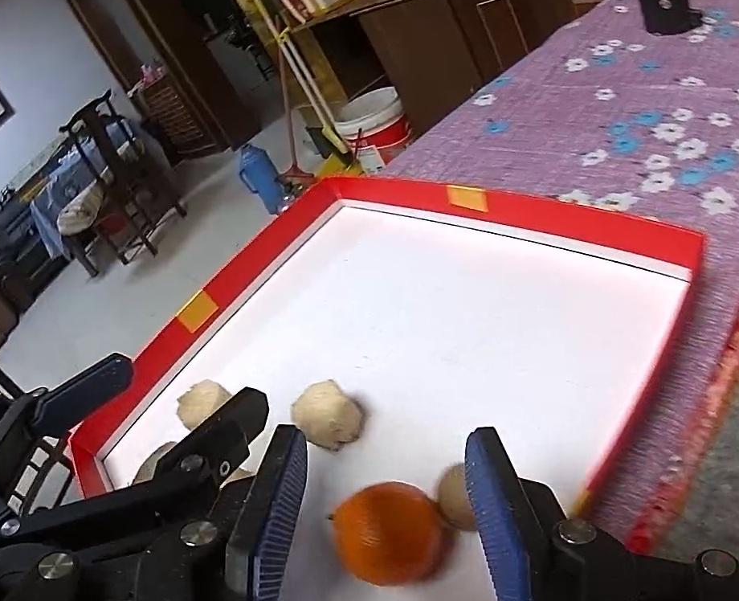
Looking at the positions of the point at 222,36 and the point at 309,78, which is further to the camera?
the point at 222,36

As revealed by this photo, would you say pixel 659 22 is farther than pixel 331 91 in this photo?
No

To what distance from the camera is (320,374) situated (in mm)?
248

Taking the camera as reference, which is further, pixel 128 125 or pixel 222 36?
pixel 222 36

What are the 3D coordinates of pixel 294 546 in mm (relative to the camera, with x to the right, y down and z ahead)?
(-31, 99, 180)

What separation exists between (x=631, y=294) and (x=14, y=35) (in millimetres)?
5617

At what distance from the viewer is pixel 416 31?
1460 mm

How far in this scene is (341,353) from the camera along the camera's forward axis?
0.253 metres

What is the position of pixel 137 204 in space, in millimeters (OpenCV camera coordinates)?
(-1469, -613, 2855)

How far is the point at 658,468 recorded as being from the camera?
0.478 ft

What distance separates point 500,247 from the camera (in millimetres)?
258

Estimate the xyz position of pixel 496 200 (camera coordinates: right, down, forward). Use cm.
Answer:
(6.7, -5.3, 25.4)

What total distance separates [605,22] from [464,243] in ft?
1.374

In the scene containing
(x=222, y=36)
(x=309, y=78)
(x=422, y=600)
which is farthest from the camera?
(x=222, y=36)

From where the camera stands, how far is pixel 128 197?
9.254ft

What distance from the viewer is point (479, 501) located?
100 millimetres

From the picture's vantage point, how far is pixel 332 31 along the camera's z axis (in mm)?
1968

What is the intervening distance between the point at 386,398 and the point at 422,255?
0.098 m

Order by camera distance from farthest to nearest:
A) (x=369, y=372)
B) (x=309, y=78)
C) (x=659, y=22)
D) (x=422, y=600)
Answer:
(x=309, y=78) → (x=659, y=22) → (x=369, y=372) → (x=422, y=600)

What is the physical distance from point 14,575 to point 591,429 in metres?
0.188

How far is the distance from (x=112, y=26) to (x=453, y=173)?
16.672 feet

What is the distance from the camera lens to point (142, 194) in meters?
3.126

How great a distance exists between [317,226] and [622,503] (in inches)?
10.73
